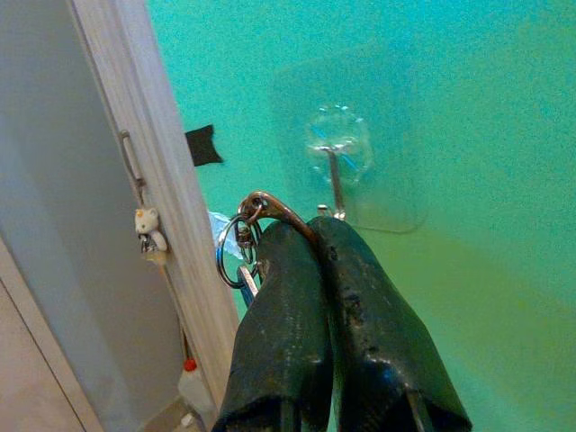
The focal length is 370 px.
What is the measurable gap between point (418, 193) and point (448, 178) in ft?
0.04

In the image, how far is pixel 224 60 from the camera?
157 millimetres

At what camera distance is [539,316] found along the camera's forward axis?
109 millimetres

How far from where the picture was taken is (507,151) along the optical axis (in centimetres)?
9.8

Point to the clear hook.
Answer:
(334, 184)

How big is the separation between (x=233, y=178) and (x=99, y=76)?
473mm

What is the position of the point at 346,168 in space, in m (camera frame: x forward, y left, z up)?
(0.132, -0.021, 0.016)

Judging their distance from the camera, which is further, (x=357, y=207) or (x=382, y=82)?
(x=357, y=207)

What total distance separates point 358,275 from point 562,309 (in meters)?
0.08

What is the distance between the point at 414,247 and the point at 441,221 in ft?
0.05

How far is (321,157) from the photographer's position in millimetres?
138

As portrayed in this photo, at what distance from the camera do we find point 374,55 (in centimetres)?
11.2

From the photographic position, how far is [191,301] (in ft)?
1.90

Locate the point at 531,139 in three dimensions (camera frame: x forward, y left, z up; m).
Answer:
(0.093, -0.063, 0.019)

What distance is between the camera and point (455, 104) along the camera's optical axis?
10.2cm

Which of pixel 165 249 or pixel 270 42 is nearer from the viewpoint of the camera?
pixel 270 42

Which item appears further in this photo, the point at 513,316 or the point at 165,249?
the point at 165,249

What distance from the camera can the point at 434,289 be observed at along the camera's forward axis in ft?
0.42

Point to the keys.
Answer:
(236, 256)
